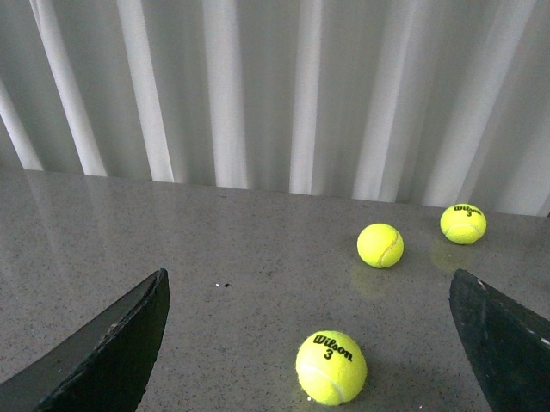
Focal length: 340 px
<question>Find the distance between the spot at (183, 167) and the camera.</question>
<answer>The spot at (183, 167) sits about 74.2 centimeters away.</answer>
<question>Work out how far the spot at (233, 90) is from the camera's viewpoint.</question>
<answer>About 62.4 centimeters from the camera.</answer>
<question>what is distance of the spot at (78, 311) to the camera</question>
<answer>That's 43.7 centimeters.</answer>
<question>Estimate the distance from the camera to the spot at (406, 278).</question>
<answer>It's roughly 50.8 centimeters from the lens.</answer>
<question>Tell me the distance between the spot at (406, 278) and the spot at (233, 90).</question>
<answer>~43.2 centimeters</answer>
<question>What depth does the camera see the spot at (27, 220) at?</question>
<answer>I'd estimate 61.4 centimeters.</answer>
